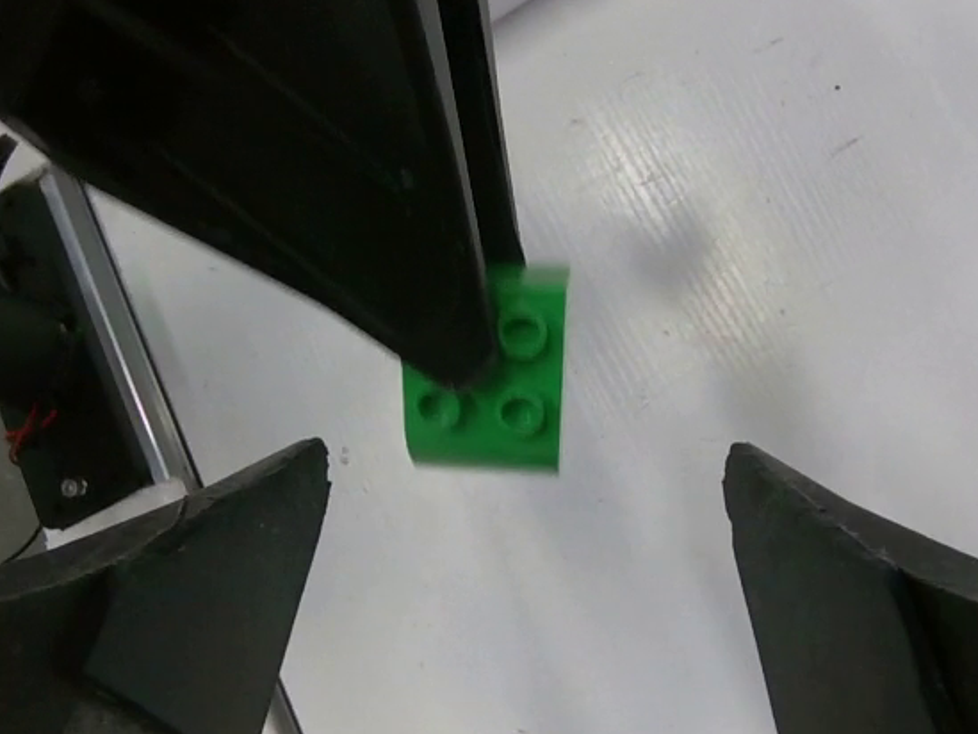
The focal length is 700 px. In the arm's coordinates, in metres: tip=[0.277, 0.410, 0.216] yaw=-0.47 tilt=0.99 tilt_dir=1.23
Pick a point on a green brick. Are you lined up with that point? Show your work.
Green brick: at (505, 423)
Spot straight below the gripper: (523, 457)
Offset right in the picture ≈ -0.001 m
Offset up in the picture ≈ 0.007 m
Picture right, in the arm's axes = (cos(yaw), sin(yaw)) = (cos(-0.47), sin(-0.47)) = (0.892, -0.453)
Picture up, in the arm's axes = (-sin(yaw), cos(yaw)) = (0.453, 0.892)
Move = offset right × picture right + offset up × picture up = -0.001 × (0.892, -0.453) + 0.007 × (0.453, 0.892) = (0.002, 0.007) m
Goal = tip + move = (0.277, 0.410) + (0.002, 0.007) = (0.279, 0.417) m
Distance to move = √(0.002² + 0.007²) = 0.007 m
Lined up (within 0.02 m)? 0.007 < 0.02, so yes
